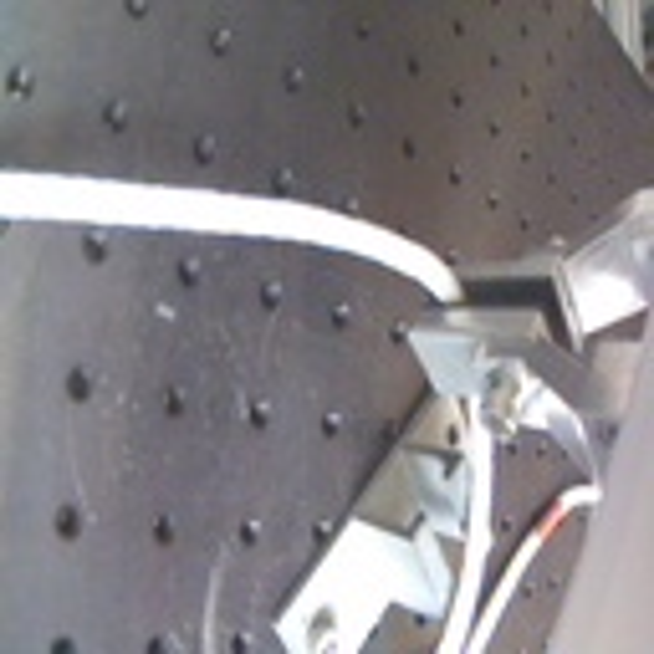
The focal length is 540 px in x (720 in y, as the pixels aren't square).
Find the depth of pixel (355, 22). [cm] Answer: 17.0 cm or so.
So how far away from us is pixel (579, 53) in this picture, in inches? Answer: The camera is 10.9 in from pixel (579, 53).
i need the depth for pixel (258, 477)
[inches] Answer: The depth is 5.7 in.
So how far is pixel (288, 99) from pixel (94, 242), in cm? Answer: Around 6.5 cm.
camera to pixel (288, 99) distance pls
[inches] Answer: 6.0 in, roughly.
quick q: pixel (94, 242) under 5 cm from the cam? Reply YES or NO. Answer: NO.
